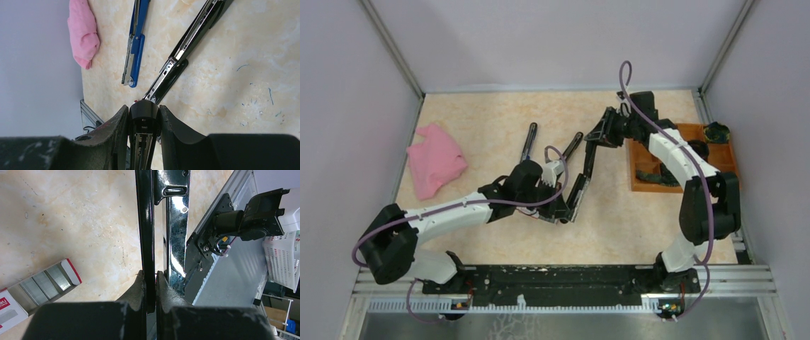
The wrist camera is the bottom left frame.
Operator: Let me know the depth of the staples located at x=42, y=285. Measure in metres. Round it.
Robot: 0.18 m
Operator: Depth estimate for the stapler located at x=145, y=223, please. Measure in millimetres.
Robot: 91 mm
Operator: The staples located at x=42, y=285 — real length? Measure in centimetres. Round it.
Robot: 3 cm
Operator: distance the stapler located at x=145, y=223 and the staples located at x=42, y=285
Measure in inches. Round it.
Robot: 6 in
